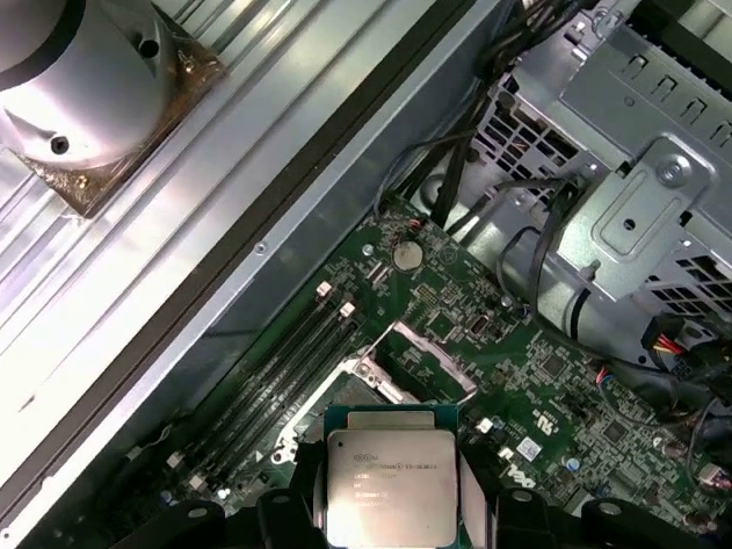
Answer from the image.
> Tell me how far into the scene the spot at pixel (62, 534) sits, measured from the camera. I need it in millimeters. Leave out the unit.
241
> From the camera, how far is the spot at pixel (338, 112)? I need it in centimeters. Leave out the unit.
17.2
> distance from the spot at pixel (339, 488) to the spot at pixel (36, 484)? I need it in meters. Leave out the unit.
0.112
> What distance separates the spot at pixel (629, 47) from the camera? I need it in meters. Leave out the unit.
0.243
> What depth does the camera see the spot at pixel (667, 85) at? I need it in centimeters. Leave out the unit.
23.9
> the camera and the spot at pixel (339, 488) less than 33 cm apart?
Yes.
